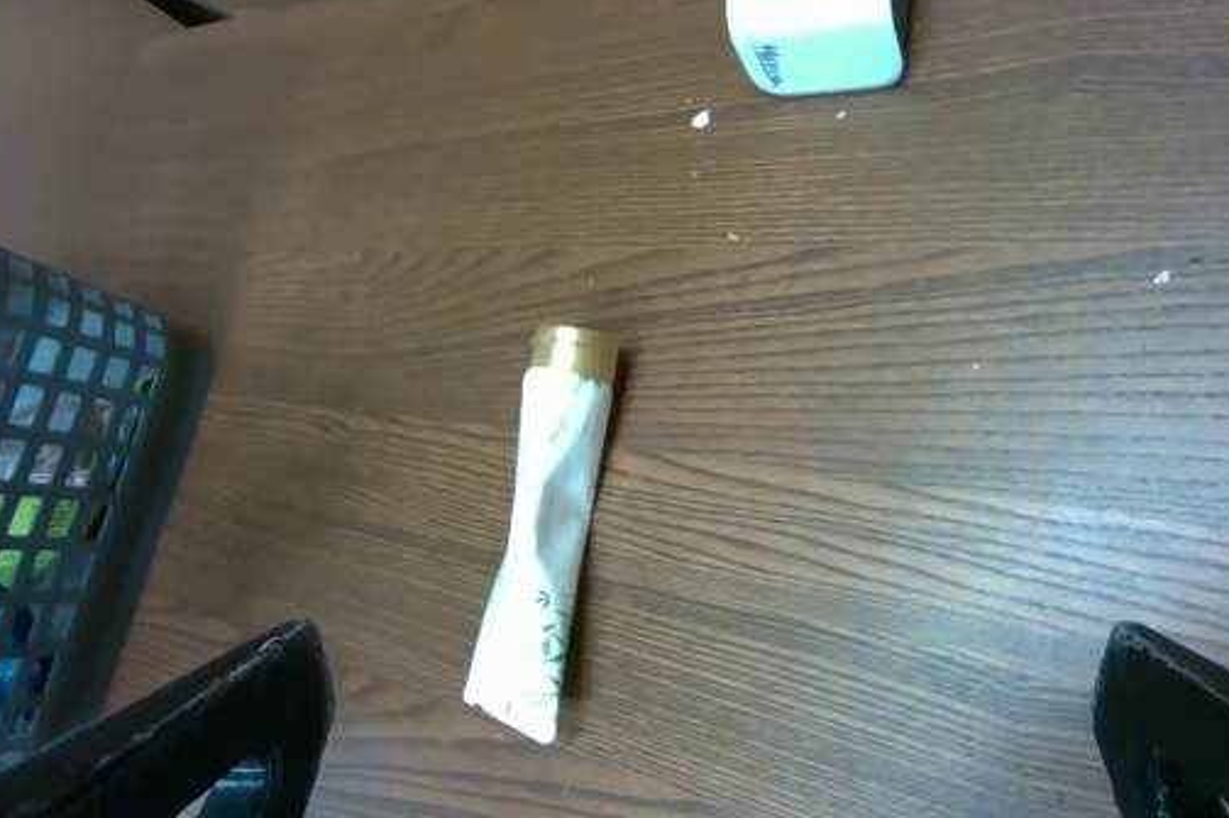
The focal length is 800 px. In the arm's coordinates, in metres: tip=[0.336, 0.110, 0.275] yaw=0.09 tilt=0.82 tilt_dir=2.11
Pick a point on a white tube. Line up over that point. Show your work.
White tube: at (565, 391)
Spot straight below the gripper: (987, 628)
Error right in the image ≈ -0.199 m
Error up in the image ≈ 0.119 m
Image right, in the arm's axes = (cos(yaw), sin(yaw)) = (cos(0.09), sin(0.09)) = (0.996, 0.090)
Image up, in the arm's axes = (-sin(yaw), cos(yaw)) = (-0.090, 0.996)
Move = error right · image right + error up · image up = -0.199 · (0.996, 0.090) + 0.119 · (-0.090, 0.996) = (-0.209, 0.101) m
New position = tip + move = (0.336, 0.110) + (-0.209, 0.101) = (0.127, 0.211) m
Distance to move = √((-0.209)² + 0.101²) = 0.232 m
Lined up already (within 0.02 m)? 0.232 ≥ 0.02, so no
